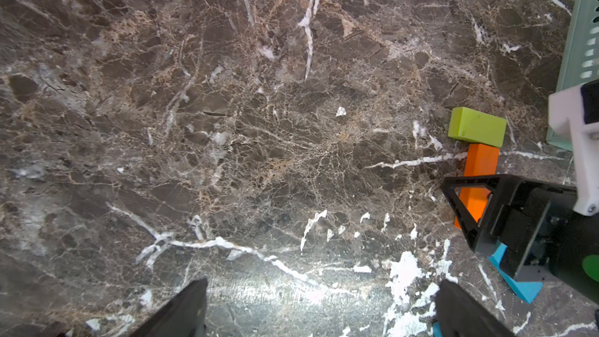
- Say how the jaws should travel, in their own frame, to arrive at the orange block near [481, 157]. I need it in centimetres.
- 17.2 cm right / 2.8 cm down / 17.0 cm forward.
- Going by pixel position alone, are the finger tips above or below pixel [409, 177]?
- Below.
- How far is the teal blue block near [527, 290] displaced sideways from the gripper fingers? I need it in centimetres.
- 24.6 cm right.
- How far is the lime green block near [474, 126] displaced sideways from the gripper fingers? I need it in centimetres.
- 16.1 cm right.
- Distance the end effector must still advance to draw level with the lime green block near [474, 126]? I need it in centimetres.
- Approx. 18.0 cm.
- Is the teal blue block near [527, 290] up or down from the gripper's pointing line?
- Down.
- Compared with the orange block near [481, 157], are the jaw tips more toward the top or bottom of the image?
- Bottom.
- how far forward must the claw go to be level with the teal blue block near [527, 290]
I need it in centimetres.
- Approx. 12.8 cm.
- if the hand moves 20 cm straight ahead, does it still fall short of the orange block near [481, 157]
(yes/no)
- No.
